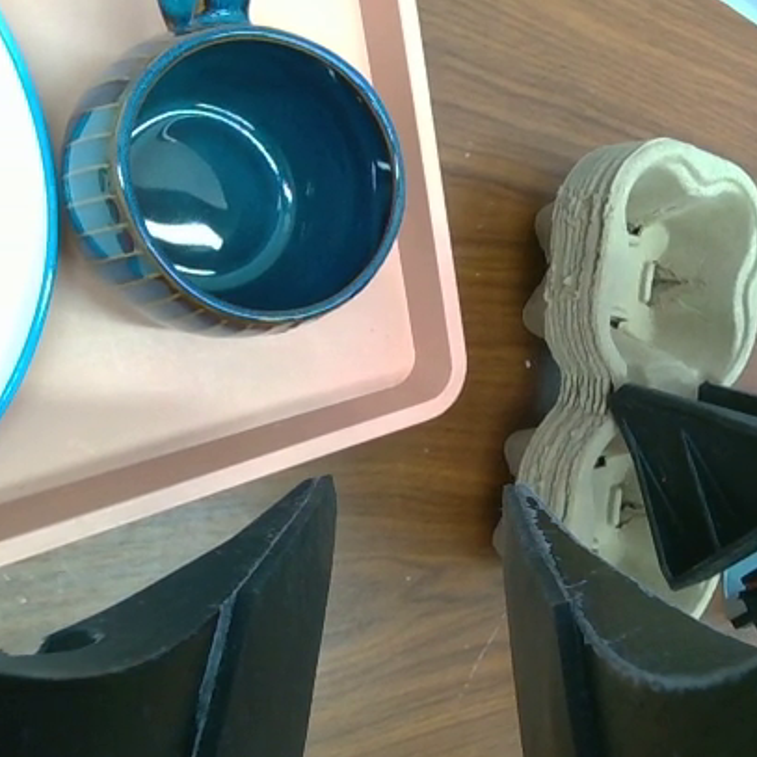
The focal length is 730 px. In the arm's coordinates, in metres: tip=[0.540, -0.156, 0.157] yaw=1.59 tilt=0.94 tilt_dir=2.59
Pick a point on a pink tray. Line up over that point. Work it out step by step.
Pink tray: at (136, 419)
Spot straight below the gripper: (212, 416)
Error right in the image ≈ -0.025 m
Error up in the image ≈ 0.001 m
Image right, in the arm's axes = (cos(yaw), sin(yaw)) = (cos(1.59), sin(1.59)) = (-0.019, 1.000)
Image up, in the arm's axes = (-sin(yaw), cos(yaw)) = (-1.000, -0.019)
Move = error right × image right + error up × image up = -0.025 × (-0.019, 1.000) + 0.001 × (-1.000, -0.019) = (-0.001, -0.025) m
Target = tip + move = (0.540, -0.156) + (-0.001, -0.025) = (0.539, -0.181) m
Distance to move = √((-0.001)² + (-0.025)²) = 0.025 m
Lined up before the move (within 0.02 m)? 0.025 ≥ 0.02, so no
